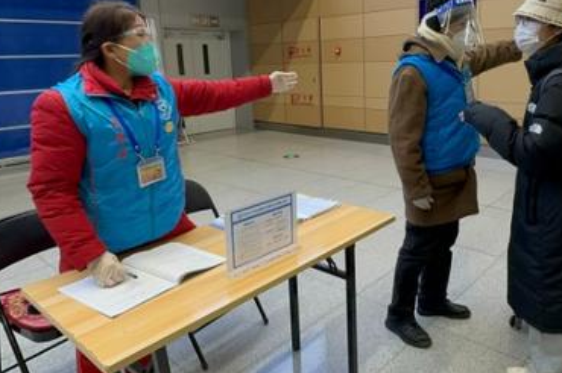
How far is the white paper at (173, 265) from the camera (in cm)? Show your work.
Endpoints: (123, 262), (225, 259)
True size ~ 29.5 cm
Size in pixels = sqrt((225 - 123)**2 + (262 - 259)**2) = 102 px
Focal length ~ 440 px
Depth = focal length * true size / size in pixels = 440 * 29.5 / 102 = 127.3 cm
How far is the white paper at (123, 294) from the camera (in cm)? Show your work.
Endpoints: (63, 294), (175, 283)
True size ~ 28.4 cm
Size in pixels = sqrt((175 - 63)**2 + (294 - 283)**2) = 113 px
Depth = focal length * true size / size in pixels = 440 * 28.4 / 113 = 110.6 cm
